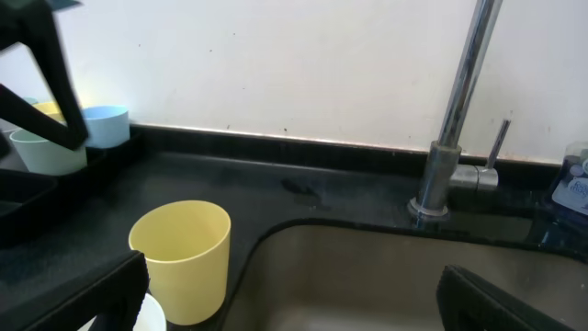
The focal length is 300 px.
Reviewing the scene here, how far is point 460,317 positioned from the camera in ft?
0.28

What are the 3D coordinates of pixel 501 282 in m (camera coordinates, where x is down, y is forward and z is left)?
(0.124, 0.324, -0.226)

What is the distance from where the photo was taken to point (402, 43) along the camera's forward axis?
1.415ft

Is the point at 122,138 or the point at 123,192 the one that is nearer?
the point at 123,192

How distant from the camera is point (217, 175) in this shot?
488 mm

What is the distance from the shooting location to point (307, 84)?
0.47 metres

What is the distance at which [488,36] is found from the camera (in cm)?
31.6

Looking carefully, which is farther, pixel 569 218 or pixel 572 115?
pixel 572 115

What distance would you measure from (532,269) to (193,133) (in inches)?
20.24

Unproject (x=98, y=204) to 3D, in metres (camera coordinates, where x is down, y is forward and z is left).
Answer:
(0.049, 0.407, 0.264)

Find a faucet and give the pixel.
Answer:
[459, 120]

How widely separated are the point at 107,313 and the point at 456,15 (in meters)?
0.49

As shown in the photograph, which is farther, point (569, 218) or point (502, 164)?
point (502, 164)

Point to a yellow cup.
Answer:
(185,257)

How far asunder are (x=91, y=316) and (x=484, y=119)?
1.762ft

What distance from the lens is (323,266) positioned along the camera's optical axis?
0.33 metres

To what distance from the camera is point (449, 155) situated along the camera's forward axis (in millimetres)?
373

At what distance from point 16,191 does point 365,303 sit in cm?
46.3

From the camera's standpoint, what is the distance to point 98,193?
43.2 centimetres
